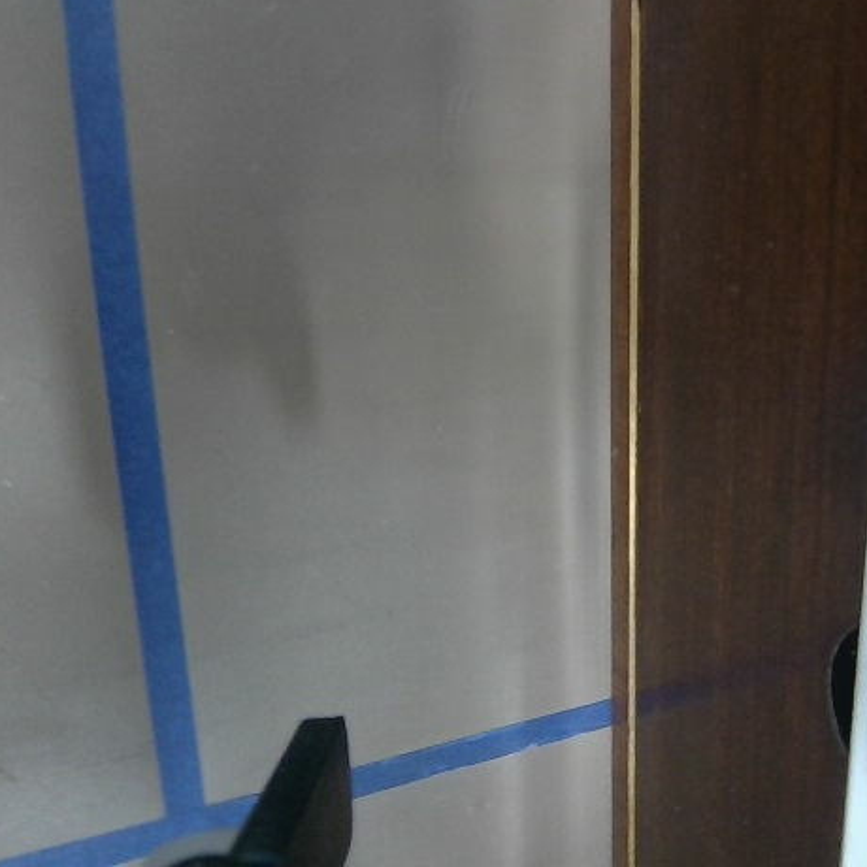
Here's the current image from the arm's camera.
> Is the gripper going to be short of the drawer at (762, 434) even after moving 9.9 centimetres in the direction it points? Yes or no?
No
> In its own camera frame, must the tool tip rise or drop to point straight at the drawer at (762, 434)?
Up
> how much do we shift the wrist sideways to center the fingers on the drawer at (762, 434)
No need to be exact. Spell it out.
Right four centimetres
